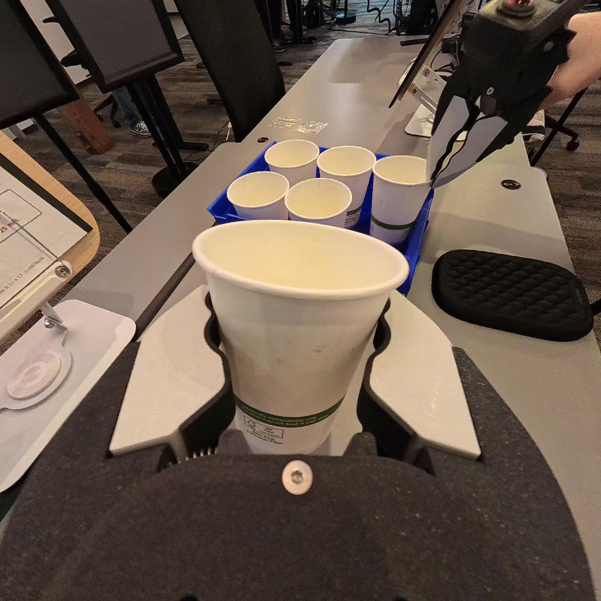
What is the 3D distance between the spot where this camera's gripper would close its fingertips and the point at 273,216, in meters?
0.24

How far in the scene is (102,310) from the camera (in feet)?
1.30

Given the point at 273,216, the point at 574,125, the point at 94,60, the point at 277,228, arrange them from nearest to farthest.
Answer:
the point at 277,228 < the point at 273,216 < the point at 94,60 < the point at 574,125

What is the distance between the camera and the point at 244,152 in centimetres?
66.6

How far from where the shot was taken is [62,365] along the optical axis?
340mm

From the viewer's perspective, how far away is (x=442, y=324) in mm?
340

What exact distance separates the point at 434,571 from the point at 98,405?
7.9 cm

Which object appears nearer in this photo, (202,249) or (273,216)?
(202,249)

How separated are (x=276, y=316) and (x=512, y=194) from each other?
610 millimetres

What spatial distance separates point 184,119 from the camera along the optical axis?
2.69 meters

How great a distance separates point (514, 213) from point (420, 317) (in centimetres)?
50.9

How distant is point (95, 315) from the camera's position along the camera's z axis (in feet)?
1.28

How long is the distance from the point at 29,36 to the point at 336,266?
1051 mm

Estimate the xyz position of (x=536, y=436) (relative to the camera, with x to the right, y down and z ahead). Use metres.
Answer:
(0.244, 0.141, 0.261)

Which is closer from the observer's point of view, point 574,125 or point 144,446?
point 144,446

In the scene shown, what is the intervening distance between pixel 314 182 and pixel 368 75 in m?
1.01

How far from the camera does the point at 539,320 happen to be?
12.28 inches

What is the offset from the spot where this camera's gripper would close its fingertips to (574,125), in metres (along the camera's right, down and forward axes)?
(2.134, -1.355, 1.821)

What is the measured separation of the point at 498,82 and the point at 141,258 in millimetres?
545

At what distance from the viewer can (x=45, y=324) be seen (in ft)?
1.18

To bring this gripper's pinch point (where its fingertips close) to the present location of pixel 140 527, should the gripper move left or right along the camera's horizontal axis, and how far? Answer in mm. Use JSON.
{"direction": "left", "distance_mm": 26}

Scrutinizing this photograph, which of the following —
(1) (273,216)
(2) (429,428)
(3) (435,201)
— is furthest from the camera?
(3) (435,201)

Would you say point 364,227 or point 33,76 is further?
point 33,76

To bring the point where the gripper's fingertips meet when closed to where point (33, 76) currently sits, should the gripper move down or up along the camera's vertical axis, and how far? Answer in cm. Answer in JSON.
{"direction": "up", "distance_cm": 56.8}

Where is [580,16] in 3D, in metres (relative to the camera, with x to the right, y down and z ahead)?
(0.253, -0.256, 0.227)

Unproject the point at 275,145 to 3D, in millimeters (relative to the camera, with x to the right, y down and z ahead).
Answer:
(-42, -263, 427)

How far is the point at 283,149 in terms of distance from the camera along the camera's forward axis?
43.1 centimetres
